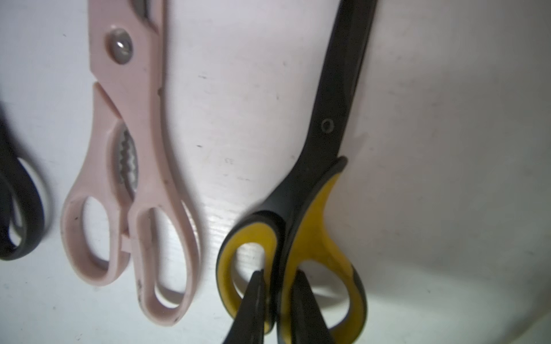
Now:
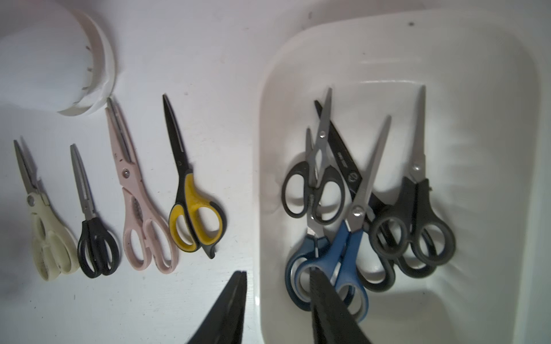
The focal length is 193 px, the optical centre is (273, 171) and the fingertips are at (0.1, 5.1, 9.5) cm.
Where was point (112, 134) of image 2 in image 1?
out of view
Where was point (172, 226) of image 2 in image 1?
[224, 257]
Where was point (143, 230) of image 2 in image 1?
[129, 218]
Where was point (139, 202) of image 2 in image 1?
[137, 148]
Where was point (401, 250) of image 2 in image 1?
out of view
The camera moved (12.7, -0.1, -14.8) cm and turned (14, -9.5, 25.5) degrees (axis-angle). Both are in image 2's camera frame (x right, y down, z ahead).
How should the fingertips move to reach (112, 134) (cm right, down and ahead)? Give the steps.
Same point in image 1: out of view, so can't triangulate
Estimated depth ≈ 23.7 cm
Right of the camera ≈ -19.8 cm
Down from the camera ≈ -4.2 cm
Offset = (right, down, depth) − fingertips = (-19.8, -4.2, 23.7) − (0.1, 5.1, 9.5) = (-19.9, -9.3, 14.2) cm
Would the fingertips close on that exact spot? no
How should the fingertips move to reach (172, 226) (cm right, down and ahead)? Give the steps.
Same point in image 1: (224, 257)
Lens distortion: small
Corrected for the turn = (224, 257) rotated by (-14, 9.5, -25.5) degrees = (310, 327)
Shift in x = 310 − 172 = 138 px
Pixels from centre = 310 − 273 = 37 px
Depth = (focal length × move right − pixels from centre × move ahead) ÷ shift = (193 × 12.7 − 37 × (-14.8)) ÷ 138 = (2451.1 − (-547.6)) ÷ 138 = 2998.7 ÷ 138 = 21.7 cm
Right of the camera ≈ -11.5 cm
Down from the camera ≈ 5.8 cm
Offset = (right, down, depth) − fingertips = (-11.5, 5.8, 21.7) − (0.1, 5.1, 9.5) = (-11.6, 0.7, 12.2) cm
Would the fingertips close on that exact spot? no
